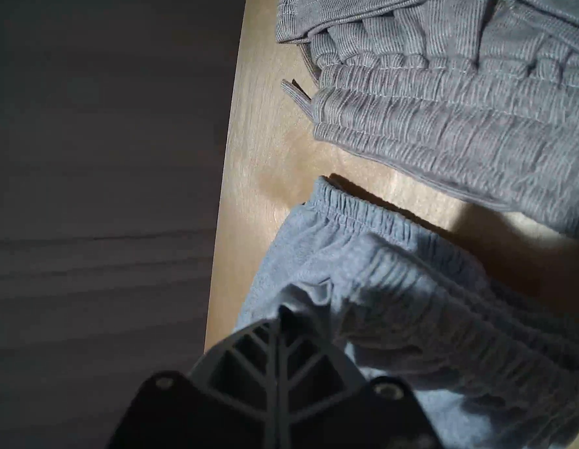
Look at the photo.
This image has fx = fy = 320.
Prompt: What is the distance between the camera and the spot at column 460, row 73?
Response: 116 millimeters.

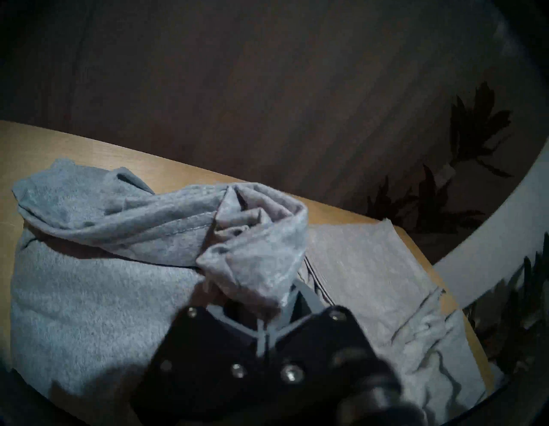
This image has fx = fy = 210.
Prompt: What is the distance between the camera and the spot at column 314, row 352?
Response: 59 millimeters.

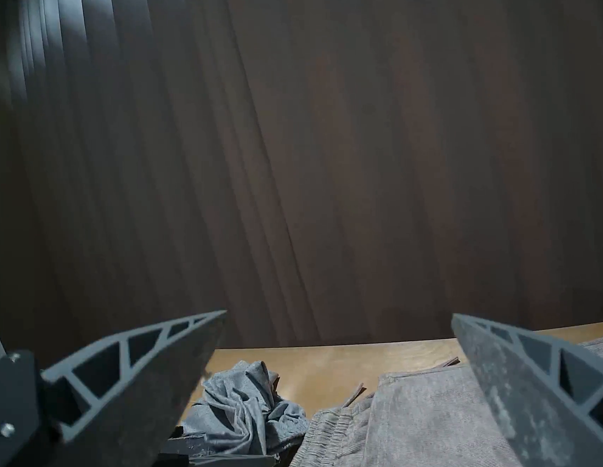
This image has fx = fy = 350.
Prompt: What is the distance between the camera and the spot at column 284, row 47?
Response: 1020 millimeters.

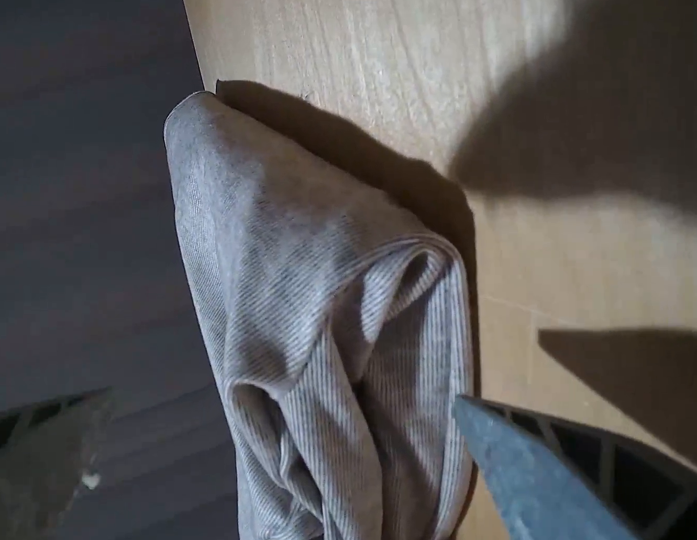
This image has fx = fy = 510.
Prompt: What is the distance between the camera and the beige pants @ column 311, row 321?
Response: 141 millimeters.

